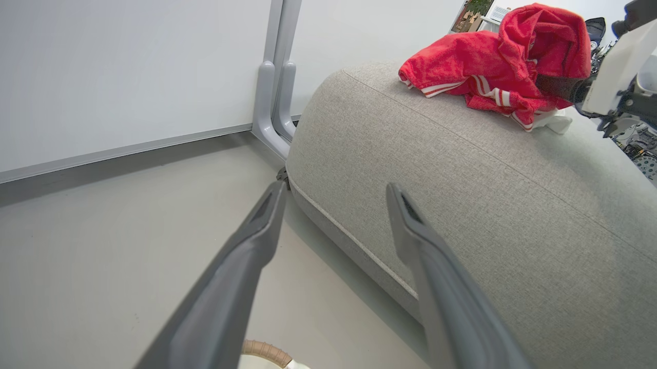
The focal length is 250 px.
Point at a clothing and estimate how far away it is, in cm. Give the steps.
Location: (482, 65)
Opposite edges: (484, 30), (521, 125)
Apparent span = √((521 − 484)² + (125 − 30)²) = 102 px
Physical span ≈ 12.2 cm
Depth = focal length × physical span ÷ apparent span = 250 × 12.2 ÷ 102 = 29.9 cm
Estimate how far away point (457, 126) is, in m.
0.300
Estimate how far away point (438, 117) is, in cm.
30.9
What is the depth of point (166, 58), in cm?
41.4
